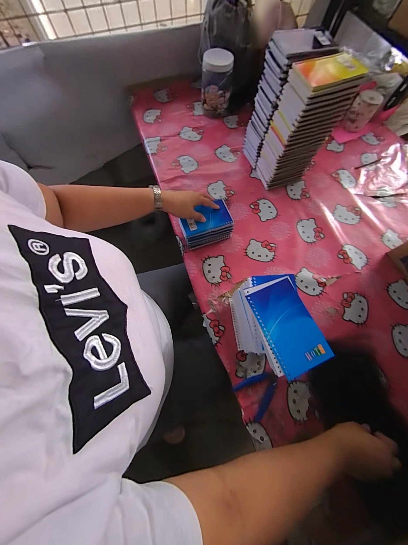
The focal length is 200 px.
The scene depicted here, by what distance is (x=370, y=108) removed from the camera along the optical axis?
684 millimetres

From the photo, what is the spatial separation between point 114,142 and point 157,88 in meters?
0.290

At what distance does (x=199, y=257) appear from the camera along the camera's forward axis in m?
0.571

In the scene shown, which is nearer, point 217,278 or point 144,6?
point 217,278

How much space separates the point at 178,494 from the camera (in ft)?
0.676

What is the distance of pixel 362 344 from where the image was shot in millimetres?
489

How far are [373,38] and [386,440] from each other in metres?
1.632

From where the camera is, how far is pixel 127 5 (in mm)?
629

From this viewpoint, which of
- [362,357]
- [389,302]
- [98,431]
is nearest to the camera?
[98,431]

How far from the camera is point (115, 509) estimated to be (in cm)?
16.3

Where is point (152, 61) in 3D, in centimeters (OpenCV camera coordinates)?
(-19.2, -78.8, 74.9)

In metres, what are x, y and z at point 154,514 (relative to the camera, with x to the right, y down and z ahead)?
(-0.043, 0.213, 0.176)

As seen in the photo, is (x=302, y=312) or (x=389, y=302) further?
(x=389, y=302)

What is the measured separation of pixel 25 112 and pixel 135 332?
100.2cm

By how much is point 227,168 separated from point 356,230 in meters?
0.456

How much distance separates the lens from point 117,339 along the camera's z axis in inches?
8.69

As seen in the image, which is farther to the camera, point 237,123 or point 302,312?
point 237,123

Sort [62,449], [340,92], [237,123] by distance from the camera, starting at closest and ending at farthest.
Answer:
[62,449], [340,92], [237,123]

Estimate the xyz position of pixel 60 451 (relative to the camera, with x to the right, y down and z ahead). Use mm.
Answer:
(-106, 132, 148)

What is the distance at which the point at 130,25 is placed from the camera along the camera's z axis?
66.7 cm

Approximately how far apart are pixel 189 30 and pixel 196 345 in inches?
41.33

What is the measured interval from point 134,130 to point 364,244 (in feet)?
3.322

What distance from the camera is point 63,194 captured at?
0.365 m
